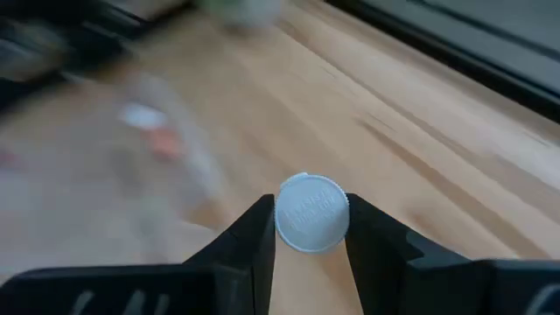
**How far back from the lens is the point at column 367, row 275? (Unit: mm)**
It's roughly 80 millimeters from the lens.

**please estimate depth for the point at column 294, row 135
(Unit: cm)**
Roughly 33.1 centimeters from the viewpoint.

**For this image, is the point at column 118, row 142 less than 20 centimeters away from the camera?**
No.

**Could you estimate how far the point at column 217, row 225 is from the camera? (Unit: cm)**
About 28.2 centimeters from the camera.

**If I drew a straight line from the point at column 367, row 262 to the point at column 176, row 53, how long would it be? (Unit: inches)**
They're about 19.4 inches apart.

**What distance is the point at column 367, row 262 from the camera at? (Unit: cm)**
I'd say 7.9 centimeters.

